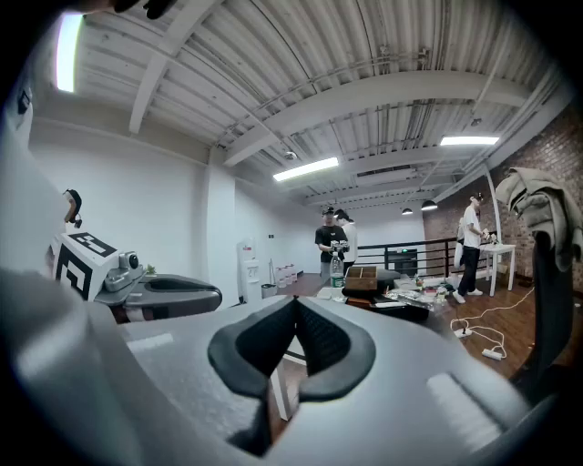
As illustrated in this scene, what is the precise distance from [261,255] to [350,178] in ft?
11.18

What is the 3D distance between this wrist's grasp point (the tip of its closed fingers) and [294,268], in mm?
4458

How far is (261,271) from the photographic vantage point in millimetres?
3205

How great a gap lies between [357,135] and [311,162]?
107.3cm

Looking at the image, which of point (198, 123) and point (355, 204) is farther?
point (355, 204)

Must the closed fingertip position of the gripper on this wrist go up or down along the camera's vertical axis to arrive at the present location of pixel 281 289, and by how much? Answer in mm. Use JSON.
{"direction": "down", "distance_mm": 1409}

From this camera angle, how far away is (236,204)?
276.0cm

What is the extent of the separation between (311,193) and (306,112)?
3.82m

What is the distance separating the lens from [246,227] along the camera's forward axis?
116.22 inches

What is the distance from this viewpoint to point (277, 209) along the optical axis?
3.93 m

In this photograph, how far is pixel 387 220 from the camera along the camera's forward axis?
517.4cm

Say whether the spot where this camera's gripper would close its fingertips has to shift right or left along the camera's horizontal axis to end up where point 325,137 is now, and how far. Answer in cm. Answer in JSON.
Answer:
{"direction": "right", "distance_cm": 52.0}

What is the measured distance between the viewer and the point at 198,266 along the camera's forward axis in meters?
1.94

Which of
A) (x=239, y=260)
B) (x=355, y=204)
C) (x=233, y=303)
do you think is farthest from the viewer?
(x=355, y=204)

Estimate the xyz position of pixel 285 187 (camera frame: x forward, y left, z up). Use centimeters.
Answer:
(381.1, 33.4, 126.3)

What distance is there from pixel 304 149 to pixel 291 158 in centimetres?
78.7

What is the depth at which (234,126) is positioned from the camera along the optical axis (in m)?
1.70

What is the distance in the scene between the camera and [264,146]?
6.036 feet

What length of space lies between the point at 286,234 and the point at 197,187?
273.9 cm

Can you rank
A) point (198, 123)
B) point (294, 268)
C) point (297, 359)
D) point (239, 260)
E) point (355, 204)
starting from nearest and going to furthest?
point (297, 359)
point (198, 123)
point (239, 260)
point (294, 268)
point (355, 204)

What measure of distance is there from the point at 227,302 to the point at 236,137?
2.85 metres

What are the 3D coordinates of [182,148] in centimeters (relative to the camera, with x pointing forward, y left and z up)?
(163.0, 184.3, 134.2)

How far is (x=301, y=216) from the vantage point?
5.07 meters

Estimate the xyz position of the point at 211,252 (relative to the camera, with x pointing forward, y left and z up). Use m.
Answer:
(1.953, 1.347, -0.324)

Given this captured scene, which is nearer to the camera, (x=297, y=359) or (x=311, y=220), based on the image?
(x=297, y=359)

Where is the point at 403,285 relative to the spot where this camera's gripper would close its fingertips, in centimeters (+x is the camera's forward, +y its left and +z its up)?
(65.7, -72.3, -30.8)

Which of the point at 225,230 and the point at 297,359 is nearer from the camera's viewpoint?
the point at 297,359
